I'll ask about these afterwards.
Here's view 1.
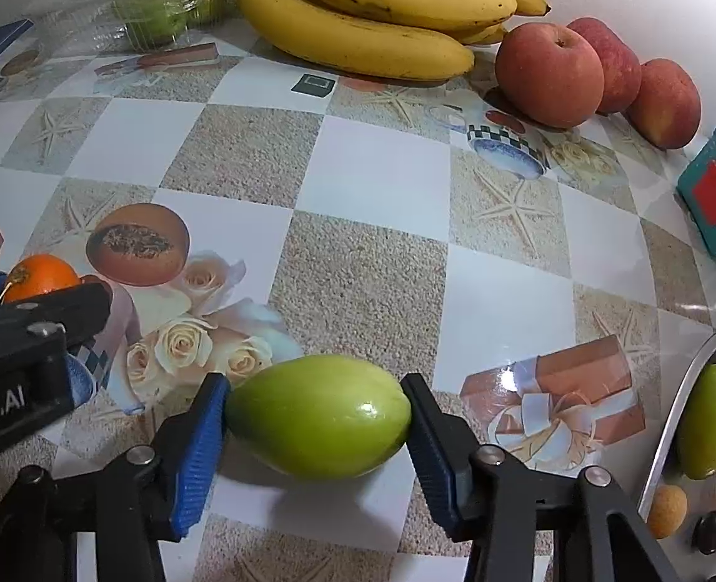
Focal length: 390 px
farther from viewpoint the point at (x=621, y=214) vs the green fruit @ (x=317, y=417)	The point at (x=621, y=214)
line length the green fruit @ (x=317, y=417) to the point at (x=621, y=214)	21.3 cm
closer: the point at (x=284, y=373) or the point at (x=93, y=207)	The point at (x=284, y=373)
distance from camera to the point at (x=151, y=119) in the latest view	17.5 cm
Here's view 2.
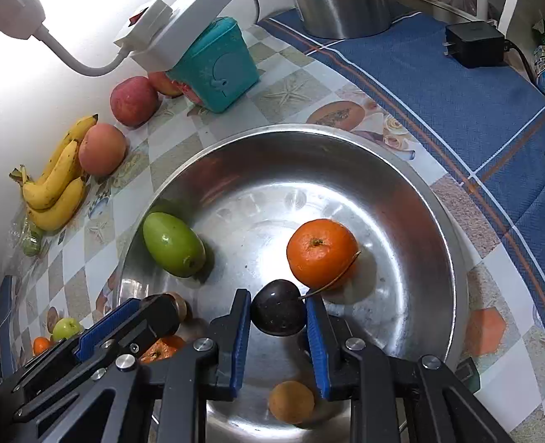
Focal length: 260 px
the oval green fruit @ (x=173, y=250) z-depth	16.6 cm
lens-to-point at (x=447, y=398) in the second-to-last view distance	13.6 cm
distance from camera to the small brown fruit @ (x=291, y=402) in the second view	11.4 cm
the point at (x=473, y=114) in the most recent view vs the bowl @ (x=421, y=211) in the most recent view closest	The bowl @ (x=421, y=211) in the most recent view
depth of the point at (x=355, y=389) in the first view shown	10.0 cm
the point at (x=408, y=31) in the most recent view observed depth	22.1 cm
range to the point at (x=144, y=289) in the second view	18.5 cm
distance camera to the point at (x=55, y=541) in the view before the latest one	4.7 cm
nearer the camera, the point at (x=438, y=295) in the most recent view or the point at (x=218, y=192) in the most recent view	The point at (x=438, y=295) in the most recent view
